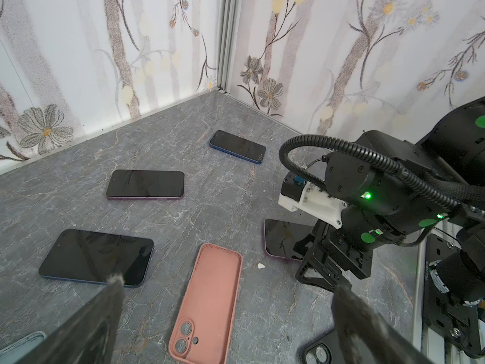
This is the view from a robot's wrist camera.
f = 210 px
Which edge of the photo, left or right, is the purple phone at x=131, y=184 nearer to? left
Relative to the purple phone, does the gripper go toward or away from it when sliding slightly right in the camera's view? away from
